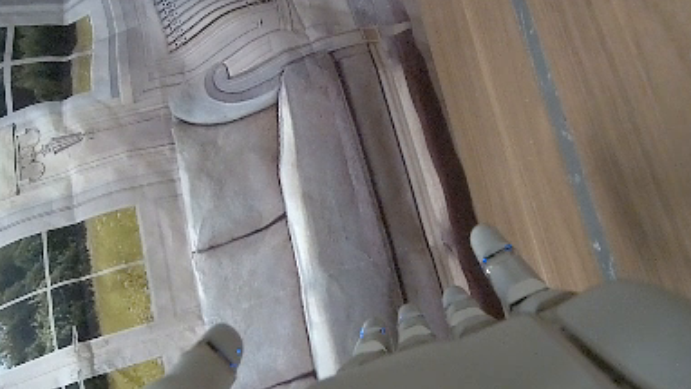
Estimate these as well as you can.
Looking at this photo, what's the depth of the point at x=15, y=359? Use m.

The estimated depth of the point at x=15, y=359 from the camera is 0.507m.

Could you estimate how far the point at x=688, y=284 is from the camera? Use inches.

The point at x=688, y=284 appears at a camera distance of 6.5in.

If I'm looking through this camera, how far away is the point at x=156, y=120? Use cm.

Seen from the camera, the point at x=156, y=120 lies at a depth of 60.9cm.

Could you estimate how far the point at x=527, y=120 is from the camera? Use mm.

Looking through the camera, the point at x=527, y=120 is about 294mm away.

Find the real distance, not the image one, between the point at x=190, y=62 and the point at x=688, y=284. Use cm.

The distance separating the point at x=190, y=62 and the point at x=688, y=284 is roughly 65.1cm.

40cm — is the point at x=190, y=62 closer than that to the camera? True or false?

false

